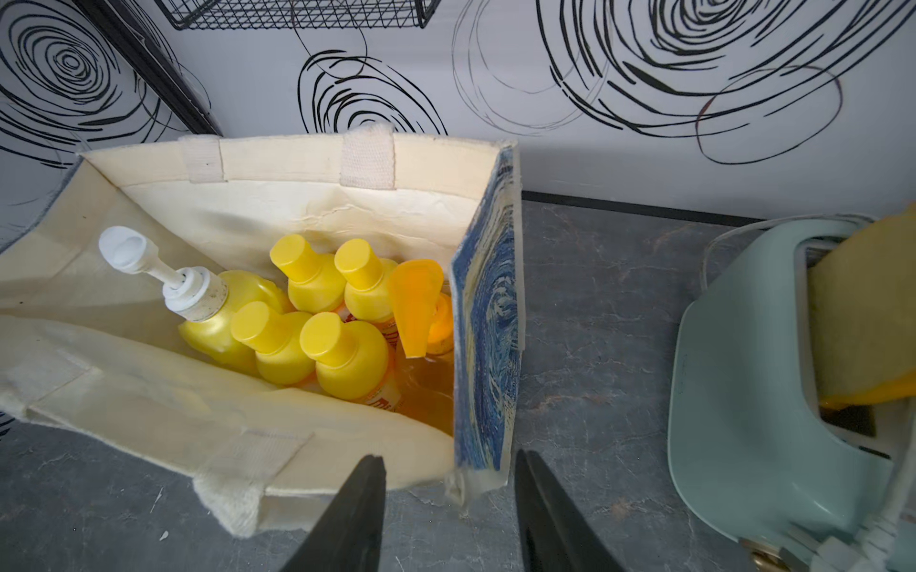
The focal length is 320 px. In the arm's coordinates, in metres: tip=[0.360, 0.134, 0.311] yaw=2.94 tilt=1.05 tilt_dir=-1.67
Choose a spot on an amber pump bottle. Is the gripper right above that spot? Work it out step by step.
Amber pump bottle: at (421, 317)
Where the gripper would land: (496, 496)
Gap right in the picture ≈ -0.022 m
Gap up in the picture ≈ 0.066 m
Picture right, in the arm's axes = (cos(yaw), sin(yaw)) = (cos(2.94), sin(2.94)) = (-0.980, 0.200)
Picture up, in the arm's axes = (-sin(yaw), cos(yaw)) = (-0.200, -0.980)
Move = gap right × picture right + gap up × picture up = -0.022 × (-0.980, 0.200) + 0.066 × (-0.200, -0.980) = (0.008, -0.069) m
Goal = tip + move = (0.360, 0.134) + (0.008, -0.069) = (0.368, 0.065) m
Length of the move = √(0.008² + (-0.069)²) = 0.069 m
Lined up (within 0.02 m)? 0.069 ≥ 0.02, so no
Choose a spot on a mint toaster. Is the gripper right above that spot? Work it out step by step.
Mint toaster: at (767, 397)
Where the gripper would land: (496, 496)
Gap right in the picture ≈ 0.189 m
Gap up in the picture ≈ 0.050 m
Picture right, in the arm's axes = (cos(yaw), sin(yaw)) = (cos(2.94), sin(2.94)) = (-0.980, 0.200)
Picture up, in the arm's axes = (-sin(yaw), cos(yaw)) = (-0.200, -0.980)
Move = gap right × picture right + gap up × picture up = 0.189 × (-0.980, 0.200) + 0.050 × (-0.200, -0.980) = (-0.195, -0.011) m
Goal = tip + move = (0.360, 0.134) + (-0.195, -0.011) = (0.165, 0.123) m
Length of the move = √((-0.195)² + (-0.011)²) = 0.195 m
Lined up (within 0.02 m)? 0.195 ≥ 0.02, so no
